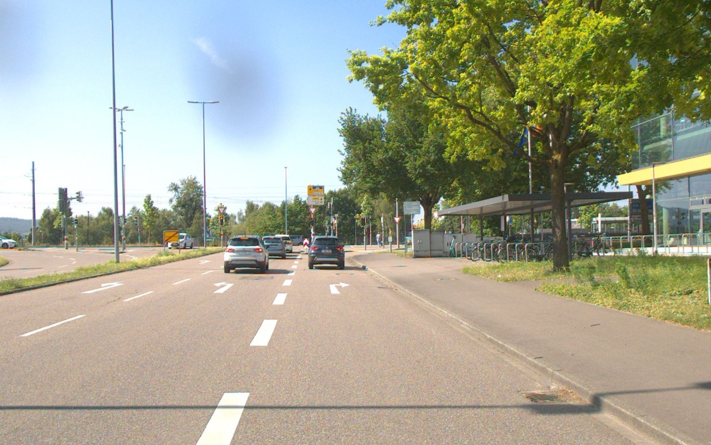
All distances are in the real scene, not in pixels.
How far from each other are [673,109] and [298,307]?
8.55m

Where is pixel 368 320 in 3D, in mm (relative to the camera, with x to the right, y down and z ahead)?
(248, 1762, 13429)

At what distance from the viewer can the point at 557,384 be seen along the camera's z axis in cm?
765

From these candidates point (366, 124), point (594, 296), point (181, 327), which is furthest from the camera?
point (366, 124)

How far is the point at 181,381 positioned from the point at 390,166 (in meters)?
37.5

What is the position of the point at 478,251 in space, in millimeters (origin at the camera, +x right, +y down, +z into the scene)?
(6076, 1355, 34939)

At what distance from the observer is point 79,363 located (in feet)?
28.6

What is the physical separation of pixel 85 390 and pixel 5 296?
12.8 metres

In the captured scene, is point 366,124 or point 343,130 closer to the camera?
point 343,130

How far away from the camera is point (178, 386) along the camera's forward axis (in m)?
7.42

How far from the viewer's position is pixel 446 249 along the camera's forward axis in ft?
140

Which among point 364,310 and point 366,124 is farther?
point 366,124

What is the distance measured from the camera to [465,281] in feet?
72.7

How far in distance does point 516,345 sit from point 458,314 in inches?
157

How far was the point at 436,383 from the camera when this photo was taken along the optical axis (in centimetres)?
760

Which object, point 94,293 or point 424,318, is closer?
point 424,318

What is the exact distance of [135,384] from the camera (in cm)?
744

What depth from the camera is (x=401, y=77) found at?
21610 millimetres

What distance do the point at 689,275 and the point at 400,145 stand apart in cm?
2856

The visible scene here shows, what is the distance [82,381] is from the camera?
7.65 metres

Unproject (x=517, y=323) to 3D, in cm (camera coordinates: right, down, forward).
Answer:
(271, 160, 1180)

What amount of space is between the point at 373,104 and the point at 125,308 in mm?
9958

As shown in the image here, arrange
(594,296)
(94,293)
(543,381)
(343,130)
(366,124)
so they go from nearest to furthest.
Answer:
(543,381) → (594,296) → (94,293) → (343,130) → (366,124)
